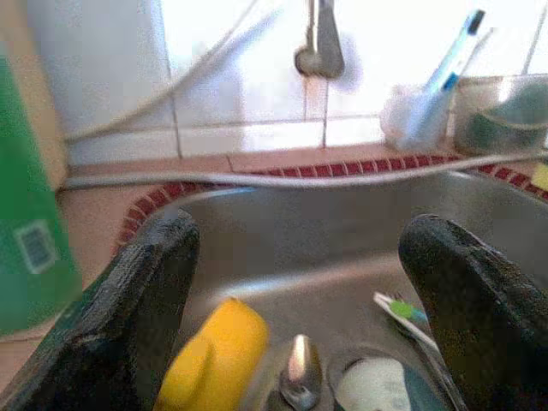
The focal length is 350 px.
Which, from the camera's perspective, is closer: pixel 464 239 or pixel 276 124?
pixel 464 239

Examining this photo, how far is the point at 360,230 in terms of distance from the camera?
423mm

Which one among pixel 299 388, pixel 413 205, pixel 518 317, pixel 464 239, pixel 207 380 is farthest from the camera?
pixel 413 205

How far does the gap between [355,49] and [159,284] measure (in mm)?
415

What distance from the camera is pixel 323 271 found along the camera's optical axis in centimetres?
43.3

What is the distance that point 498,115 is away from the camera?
382mm

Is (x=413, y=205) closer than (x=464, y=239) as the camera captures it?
No

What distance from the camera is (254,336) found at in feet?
0.870

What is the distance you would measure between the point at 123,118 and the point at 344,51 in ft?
0.869

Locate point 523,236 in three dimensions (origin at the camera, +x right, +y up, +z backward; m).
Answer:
(0.259, -0.036, -0.360)

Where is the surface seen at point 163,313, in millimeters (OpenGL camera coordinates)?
(-24, -24, -75)

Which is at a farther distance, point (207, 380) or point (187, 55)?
point (187, 55)

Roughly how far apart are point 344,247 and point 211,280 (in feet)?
0.549

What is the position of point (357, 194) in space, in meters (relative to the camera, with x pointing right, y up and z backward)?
(0.093, 0.009, -0.396)

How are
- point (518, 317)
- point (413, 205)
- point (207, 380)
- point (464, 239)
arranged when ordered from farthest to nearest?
1. point (413, 205)
2. point (207, 380)
3. point (464, 239)
4. point (518, 317)

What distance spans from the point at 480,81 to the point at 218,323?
379 millimetres

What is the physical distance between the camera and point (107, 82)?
0.360m

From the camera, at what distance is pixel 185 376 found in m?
0.223

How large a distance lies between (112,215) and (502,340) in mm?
291

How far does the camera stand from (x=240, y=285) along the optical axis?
39.8 centimetres

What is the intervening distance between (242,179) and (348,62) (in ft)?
0.657

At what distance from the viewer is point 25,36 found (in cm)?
28.7

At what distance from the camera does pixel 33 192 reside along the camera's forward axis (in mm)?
165
